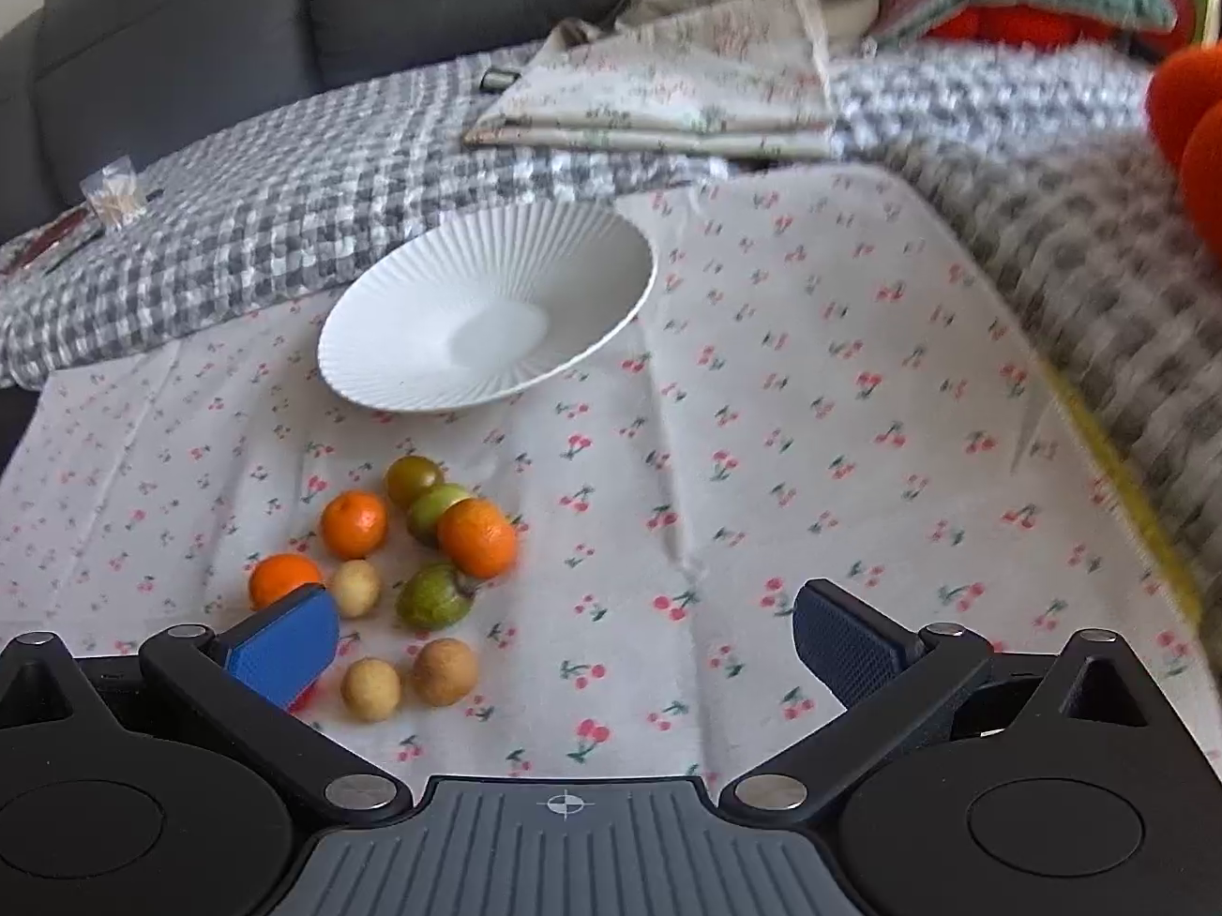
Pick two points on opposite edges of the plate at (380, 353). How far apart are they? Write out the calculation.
Physical size ≈ 21.5 cm
Edge pixels: (325, 382), (638, 228)
Apparent size = √((638 − 325)² + (382 − 228)²) = 349 px
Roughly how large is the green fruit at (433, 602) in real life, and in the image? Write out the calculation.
Physical size ≈ 2.7 cm
Edge pixels: (413, 578), (452, 625)
Apparent size = √((452 − 413)² + (625 − 578)²) = 61 px
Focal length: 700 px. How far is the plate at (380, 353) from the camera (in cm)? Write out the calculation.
Distance from the camera = focal length × physical size / apparent size = 700 × 21.5 / 349 = 43.1 cm
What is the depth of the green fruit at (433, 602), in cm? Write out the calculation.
Distance from the camera = focal length × physical size / apparent size = 700 × 2.7 / 61 = 31.0 cm
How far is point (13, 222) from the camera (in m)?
1.00
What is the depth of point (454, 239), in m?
0.49
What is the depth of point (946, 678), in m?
0.07
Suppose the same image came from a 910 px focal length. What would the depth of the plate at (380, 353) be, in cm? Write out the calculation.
Distance from the camera = focal length × physical size / apparent size = 910 × 21.5 / 349 = 56.1 cm
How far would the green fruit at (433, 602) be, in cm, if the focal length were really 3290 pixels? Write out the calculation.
Distance from the camera = focal length × physical size / apparent size = 3290 × 2.7 / 61 = 145.6 cm
